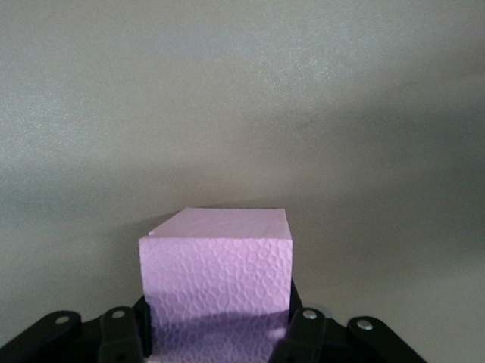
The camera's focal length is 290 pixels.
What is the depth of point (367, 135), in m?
0.174
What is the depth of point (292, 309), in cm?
12.2
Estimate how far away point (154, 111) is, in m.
0.160
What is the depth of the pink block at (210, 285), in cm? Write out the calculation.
Actual span ≈ 5.8 cm
Endpoints: (143, 285), (289, 285)
Span in pixels = 289 - 143 = 146 px
Depth = focal length · actual span / span in pixels = 290 · 5.8 / 146 = 11.5 cm
